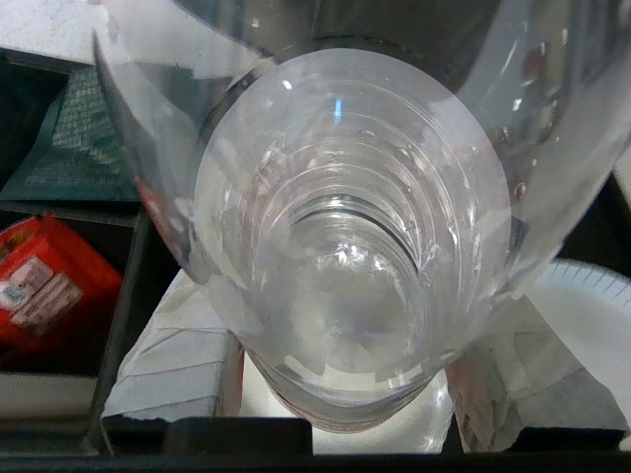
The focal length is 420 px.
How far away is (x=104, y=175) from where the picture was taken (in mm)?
165

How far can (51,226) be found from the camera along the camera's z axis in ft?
0.498

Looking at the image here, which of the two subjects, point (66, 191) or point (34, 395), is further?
point (66, 191)

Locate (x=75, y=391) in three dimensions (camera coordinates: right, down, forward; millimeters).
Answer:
(-76, 49, 131)

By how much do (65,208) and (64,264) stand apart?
21 mm

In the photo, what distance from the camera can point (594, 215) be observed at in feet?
0.744

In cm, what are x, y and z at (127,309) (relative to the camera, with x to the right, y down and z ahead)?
(-6.5, 2.5, 14.3)

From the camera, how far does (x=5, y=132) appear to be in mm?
175

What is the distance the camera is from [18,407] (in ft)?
0.401

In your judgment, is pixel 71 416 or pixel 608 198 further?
pixel 608 198

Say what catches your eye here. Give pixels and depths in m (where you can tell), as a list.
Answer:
- red sachet (10,295): 0.142 m
- bottle (351,217)
- white coaster (622,341): 0.179 m

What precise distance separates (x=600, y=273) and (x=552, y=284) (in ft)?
0.071

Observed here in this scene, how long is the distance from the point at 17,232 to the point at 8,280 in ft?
0.062

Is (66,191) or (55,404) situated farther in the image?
(66,191)

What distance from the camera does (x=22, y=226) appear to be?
0.490 feet

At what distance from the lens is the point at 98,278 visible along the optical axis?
0.547ft

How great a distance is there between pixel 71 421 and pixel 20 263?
5.8cm

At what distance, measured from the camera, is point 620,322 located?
0.599 ft
